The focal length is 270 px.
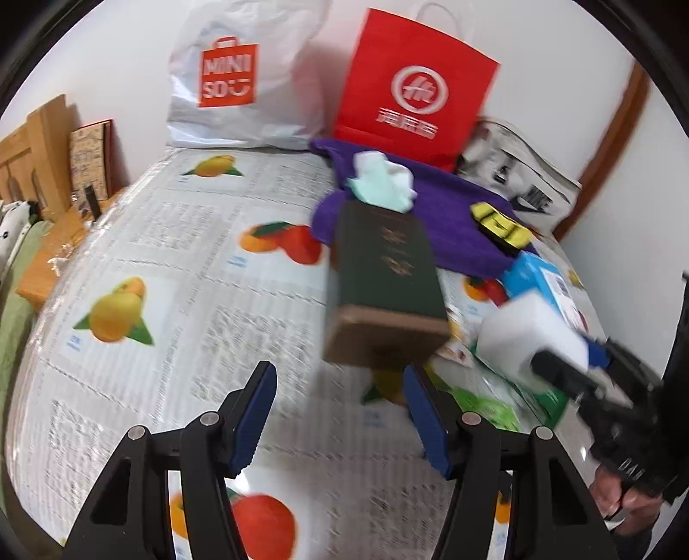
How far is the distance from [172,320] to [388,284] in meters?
0.161

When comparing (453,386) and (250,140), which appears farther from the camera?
(250,140)

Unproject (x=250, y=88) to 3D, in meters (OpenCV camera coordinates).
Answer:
(-0.115, -0.270, 0.243)

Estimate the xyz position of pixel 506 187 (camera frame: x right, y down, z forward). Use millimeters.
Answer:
(327, -219, 411)

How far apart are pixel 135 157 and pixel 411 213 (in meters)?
0.670

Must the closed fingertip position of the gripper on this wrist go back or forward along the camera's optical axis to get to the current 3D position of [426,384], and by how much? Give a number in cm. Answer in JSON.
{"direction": "back", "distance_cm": 3.6}

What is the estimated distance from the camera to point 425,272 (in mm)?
182

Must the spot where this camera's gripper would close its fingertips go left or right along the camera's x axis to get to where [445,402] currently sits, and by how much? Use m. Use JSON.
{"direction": "right", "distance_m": 0.037}

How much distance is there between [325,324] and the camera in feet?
0.657

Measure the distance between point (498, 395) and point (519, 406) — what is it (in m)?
0.034

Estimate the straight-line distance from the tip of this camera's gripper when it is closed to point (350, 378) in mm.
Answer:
63

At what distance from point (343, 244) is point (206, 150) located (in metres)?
0.322

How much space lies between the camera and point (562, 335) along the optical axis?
0.370 ft

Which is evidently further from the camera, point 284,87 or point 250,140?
point 250,140

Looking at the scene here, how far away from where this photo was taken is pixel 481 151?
0.399 metres

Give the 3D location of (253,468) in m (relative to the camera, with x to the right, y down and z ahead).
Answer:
(-0.053, 0.104, 0.132)

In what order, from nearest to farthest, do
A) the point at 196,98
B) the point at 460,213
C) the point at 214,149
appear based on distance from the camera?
1. the point at 196,98
2. the point at 214,149
3. the point at 460,213

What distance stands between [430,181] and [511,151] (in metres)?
0.195

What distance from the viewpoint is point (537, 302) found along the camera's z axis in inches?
4.86

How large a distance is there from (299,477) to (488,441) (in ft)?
0.407

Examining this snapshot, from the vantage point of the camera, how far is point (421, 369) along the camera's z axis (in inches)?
4.15

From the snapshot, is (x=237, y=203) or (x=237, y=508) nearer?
(x=237, y=508)

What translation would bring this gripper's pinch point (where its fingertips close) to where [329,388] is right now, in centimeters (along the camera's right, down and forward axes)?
(-0.7, 2.8, 4.9)

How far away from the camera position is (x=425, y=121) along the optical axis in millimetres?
349

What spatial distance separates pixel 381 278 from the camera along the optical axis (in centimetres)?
16.7

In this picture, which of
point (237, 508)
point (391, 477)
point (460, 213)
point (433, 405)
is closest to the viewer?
point (433, 405)

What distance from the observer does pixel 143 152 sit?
441 mm
